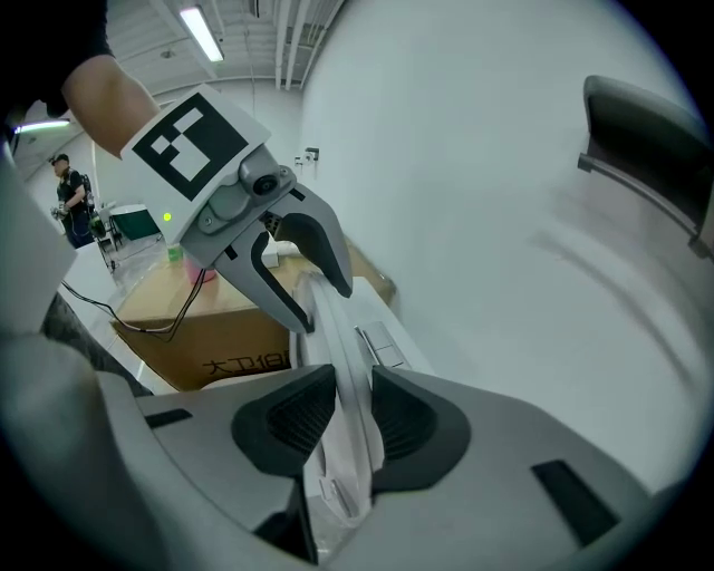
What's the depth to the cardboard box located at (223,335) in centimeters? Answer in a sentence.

The image puts the cardboard box located at (223,335) at a depth of 36.1 cm.

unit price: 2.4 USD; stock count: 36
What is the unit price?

2.4 USD

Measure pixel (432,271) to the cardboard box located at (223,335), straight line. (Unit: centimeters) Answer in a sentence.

Pixel (432,271) and the cardboard box located at (223,335) are 53.9 cm apart.

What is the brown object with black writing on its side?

It is a cardboard box.

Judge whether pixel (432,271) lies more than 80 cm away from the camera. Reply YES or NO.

NO

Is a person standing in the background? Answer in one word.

Yes

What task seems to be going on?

Handling a white object with two grippers

